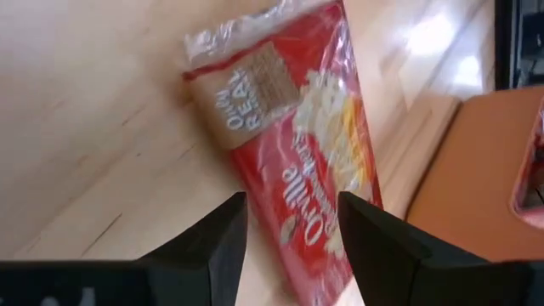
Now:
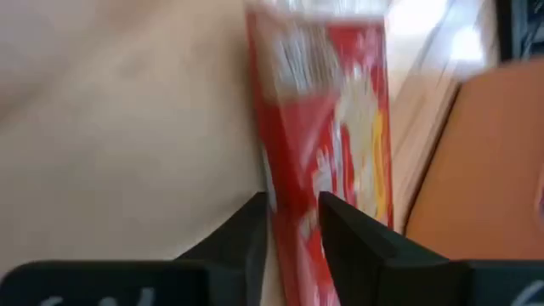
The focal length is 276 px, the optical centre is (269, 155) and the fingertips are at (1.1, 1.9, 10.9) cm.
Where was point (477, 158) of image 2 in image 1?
[469, 165]
